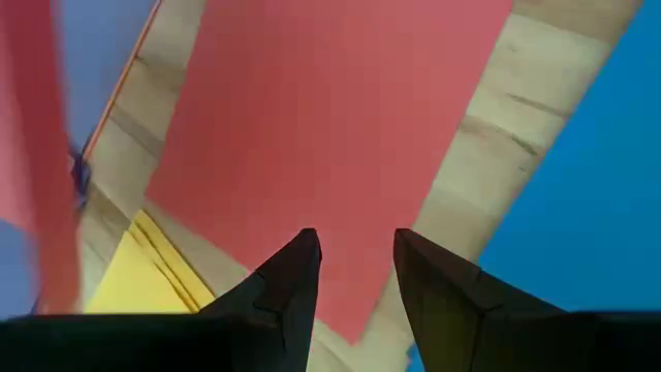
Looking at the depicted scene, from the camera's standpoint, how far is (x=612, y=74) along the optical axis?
0.530 feet

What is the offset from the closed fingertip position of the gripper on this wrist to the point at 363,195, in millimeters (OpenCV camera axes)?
(12, -13, 110)

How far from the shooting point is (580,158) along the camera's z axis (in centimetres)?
16.7

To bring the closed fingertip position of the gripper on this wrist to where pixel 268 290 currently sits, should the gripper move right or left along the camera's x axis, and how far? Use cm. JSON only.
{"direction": "left", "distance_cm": 2.2}

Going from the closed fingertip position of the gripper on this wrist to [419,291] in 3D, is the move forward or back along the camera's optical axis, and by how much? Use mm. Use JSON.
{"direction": "back", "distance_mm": 26}

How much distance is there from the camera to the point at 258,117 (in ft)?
0.845

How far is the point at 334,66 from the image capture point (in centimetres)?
23.0

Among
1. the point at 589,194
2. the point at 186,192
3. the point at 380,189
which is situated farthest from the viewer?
the point at 186,192

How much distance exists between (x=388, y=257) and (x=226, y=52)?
0.206m

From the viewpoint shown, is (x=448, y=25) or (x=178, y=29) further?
(x=178, y=29)

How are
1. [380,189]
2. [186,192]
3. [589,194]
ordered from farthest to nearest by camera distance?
1. [186,192]
2. [380,189]
3. [589,194]

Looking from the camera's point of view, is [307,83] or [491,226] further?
[307,83]

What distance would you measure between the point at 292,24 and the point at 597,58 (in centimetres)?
18.8

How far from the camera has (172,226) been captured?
0.970 feet

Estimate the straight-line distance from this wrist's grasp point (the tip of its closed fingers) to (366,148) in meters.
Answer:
0.119

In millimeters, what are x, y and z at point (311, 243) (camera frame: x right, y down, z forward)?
(-4, 15, 90)

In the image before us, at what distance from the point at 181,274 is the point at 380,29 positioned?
0.250m

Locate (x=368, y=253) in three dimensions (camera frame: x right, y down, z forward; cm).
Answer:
(2.6, 4.3, 21.6)

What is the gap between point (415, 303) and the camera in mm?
87

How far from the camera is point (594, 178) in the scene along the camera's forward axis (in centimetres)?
16.4

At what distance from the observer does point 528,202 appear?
6.95 inches

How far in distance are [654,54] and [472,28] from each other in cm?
8.3

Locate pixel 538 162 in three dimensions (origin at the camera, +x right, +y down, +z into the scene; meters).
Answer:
(0.112, -0.013, 0.177)

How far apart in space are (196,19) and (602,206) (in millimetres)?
320

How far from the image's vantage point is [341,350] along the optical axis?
0.732 ft

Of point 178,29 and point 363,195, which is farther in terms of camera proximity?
point 178,29

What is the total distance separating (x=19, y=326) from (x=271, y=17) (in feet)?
0.866
